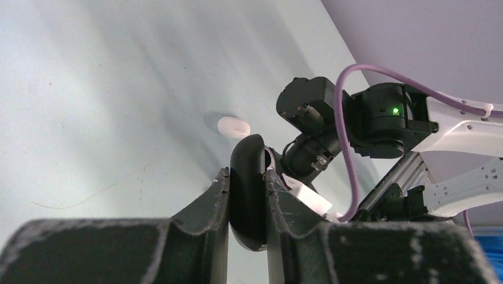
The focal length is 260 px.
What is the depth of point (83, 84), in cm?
39.5
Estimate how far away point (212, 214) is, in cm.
8.2
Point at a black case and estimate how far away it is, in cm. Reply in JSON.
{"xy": [248, 154], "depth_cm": 14.2}
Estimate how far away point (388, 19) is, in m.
0.76
